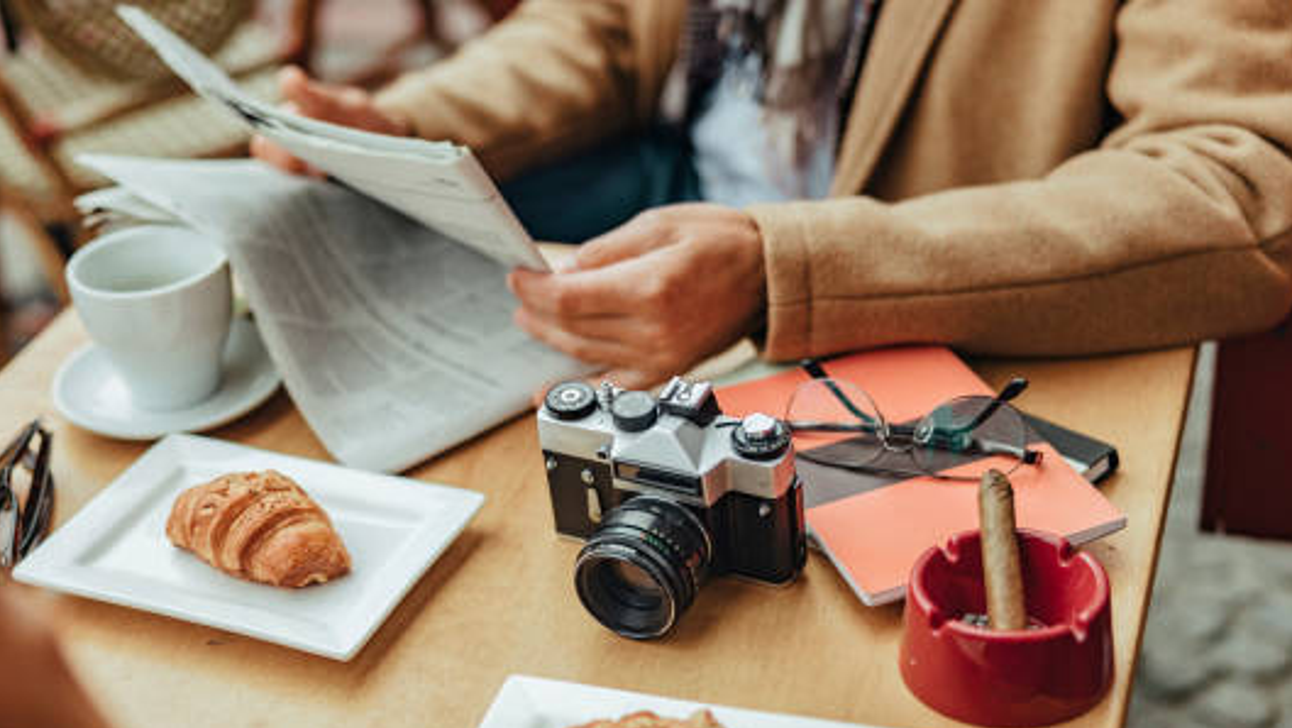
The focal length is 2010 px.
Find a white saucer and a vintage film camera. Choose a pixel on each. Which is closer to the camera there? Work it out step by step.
White saucer: pixel (130, 421), depth ≈ 115.1 cm
Vintage film camera: pixel (667, 499), depth ≈ 95.8 cm
Comparison: 95.8 < 115.1
Answer: vintage film camera
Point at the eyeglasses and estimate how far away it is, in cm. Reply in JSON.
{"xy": [909, 443], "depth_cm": 103.7}
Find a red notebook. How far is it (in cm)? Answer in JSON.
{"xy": [914, 504], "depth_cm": 100.2}
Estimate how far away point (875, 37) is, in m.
1.247
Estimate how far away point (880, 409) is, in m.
1.078
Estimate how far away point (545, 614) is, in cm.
99.6
